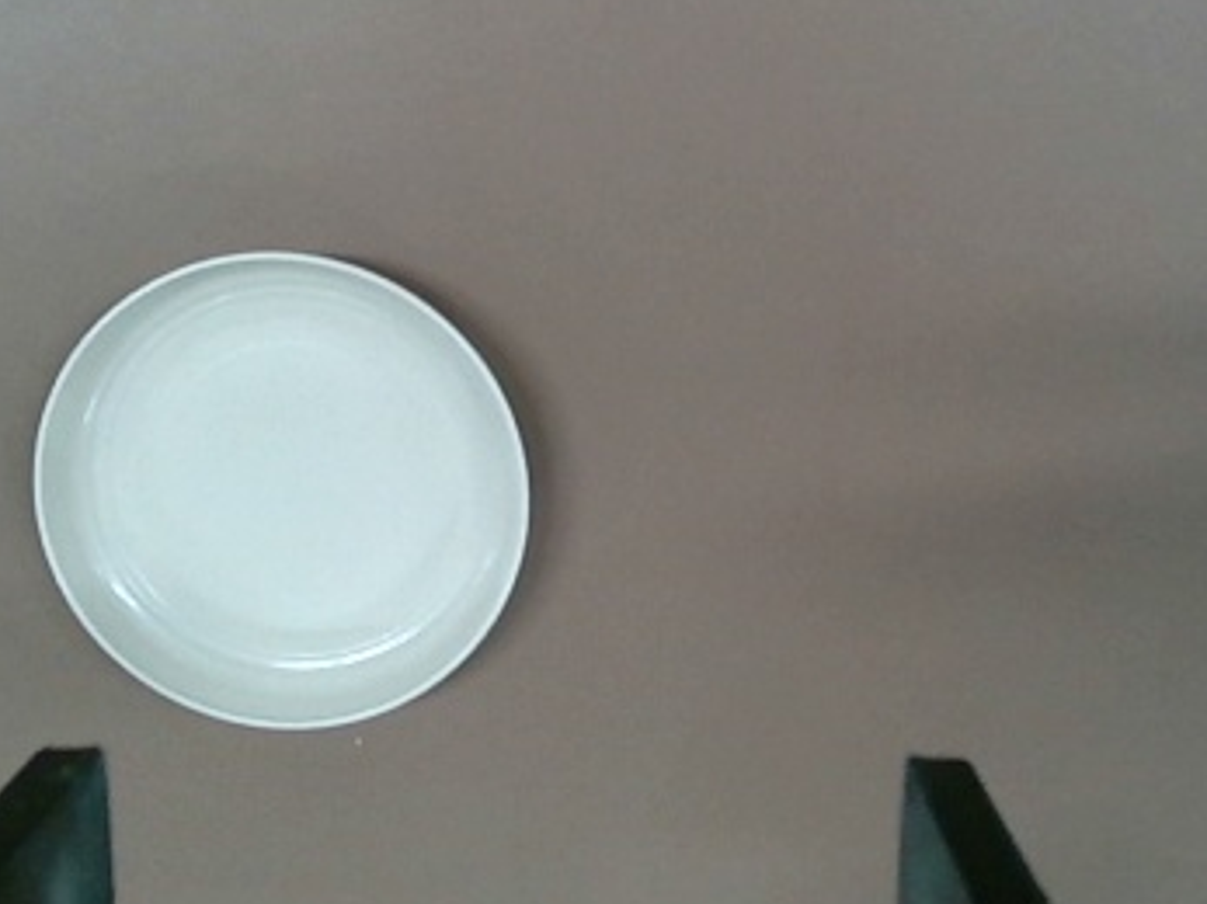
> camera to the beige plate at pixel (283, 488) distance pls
Estimated at 55.7 centimeters.
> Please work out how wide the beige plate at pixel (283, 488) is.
Maybe 20.0 centimeters.
